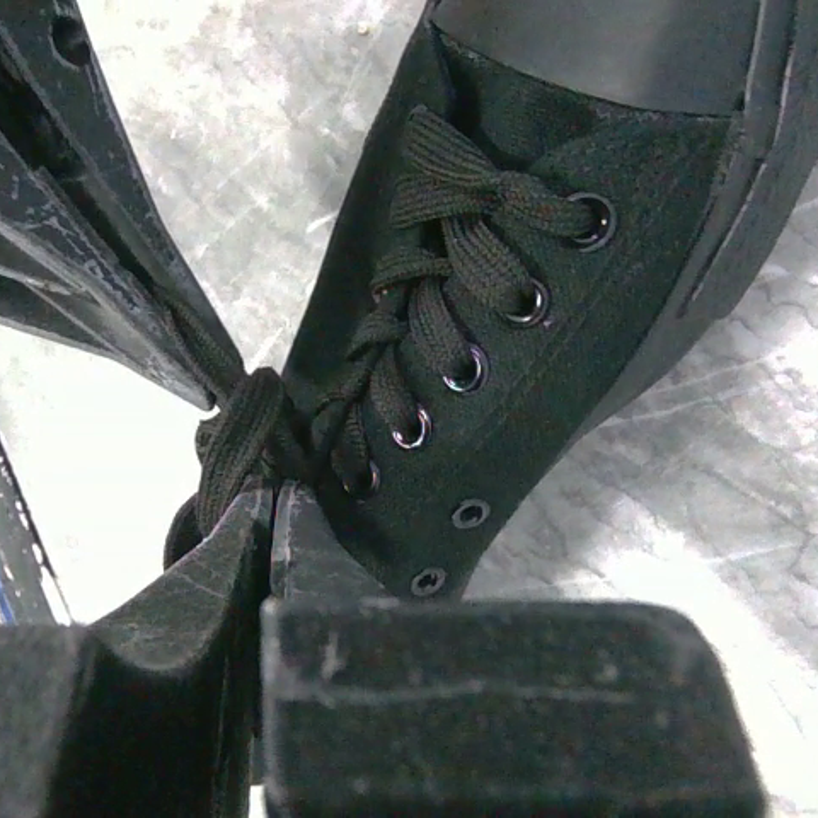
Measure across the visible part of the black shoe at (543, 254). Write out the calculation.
True size ≈ 8.2 cm
Endpoints: (361, 163), (700, 333)
Apparent size = √((700 - 361)² + (333 - 163)²) = 379 px
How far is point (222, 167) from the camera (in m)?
0.259
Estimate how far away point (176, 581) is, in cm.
9.5
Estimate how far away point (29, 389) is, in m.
0.386
